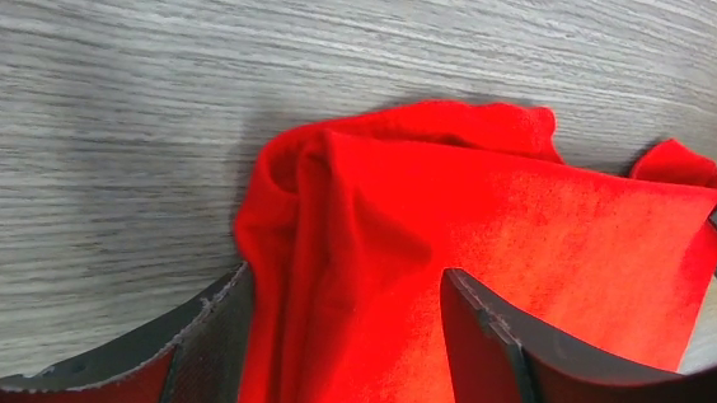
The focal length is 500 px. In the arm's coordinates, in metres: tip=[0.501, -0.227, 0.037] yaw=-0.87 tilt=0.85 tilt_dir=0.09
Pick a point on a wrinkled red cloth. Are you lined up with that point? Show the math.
Wrinkled red cloth: pixel (373, 237)
Where the gripper would land, going straight down: (349, 274)
Offset right in the picture: about 0.004 m
Offset up in the picture: about 0.012 m
Picture right, in the arm's axes = (cos(yaw), sin(yaw)) = (cos(-0.87), sin(-0.87)) = (0.645, -0.764)
Picture up, in the arm's axes = (-sin(yaw), cos(yaw)) = (0.764, 0.645)
Move = offset right * picture right + offset up * picture up = 0.004 * (0.645, -0.764) + 0.012 * (0.764, 0.645) = (0.012, 0.005) m
New position = tip + move = (0.501, -0.227) + (0.012, 0.005) = (0.513, -0.222) m
Length of the move = sqrt(0.012^2 + 0.005^2) = 0.013 m
Lined up (within 0.02 m)? 0.013 < 0.02, so yes
